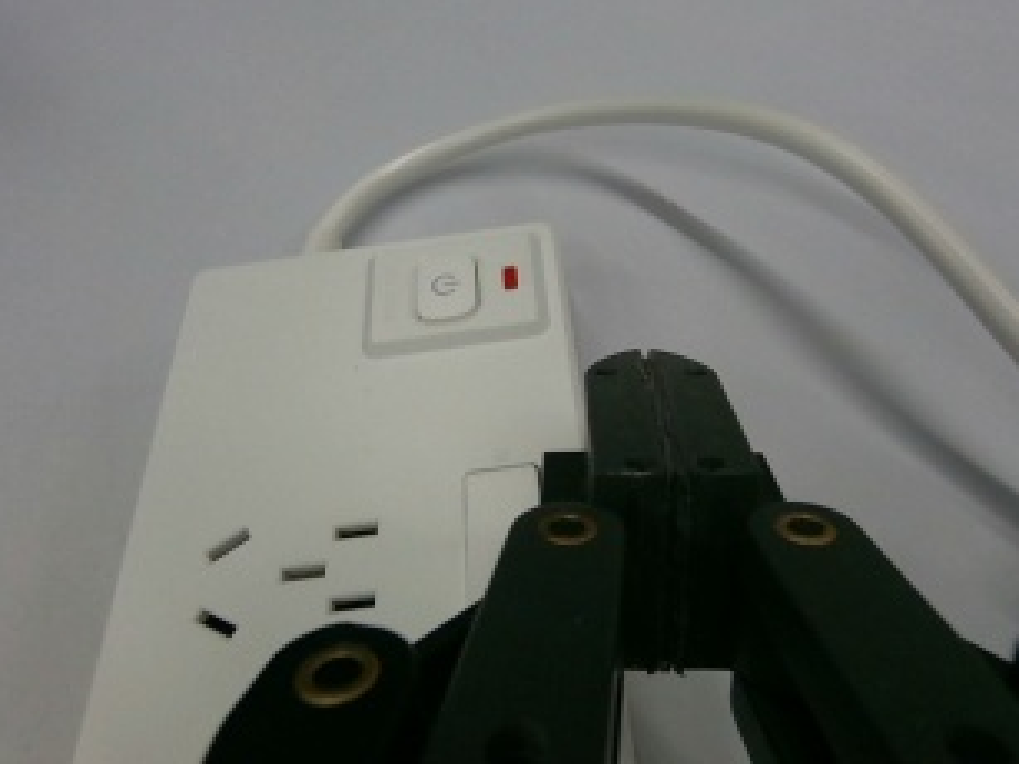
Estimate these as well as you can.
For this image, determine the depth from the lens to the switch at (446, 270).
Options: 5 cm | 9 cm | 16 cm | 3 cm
16 cm
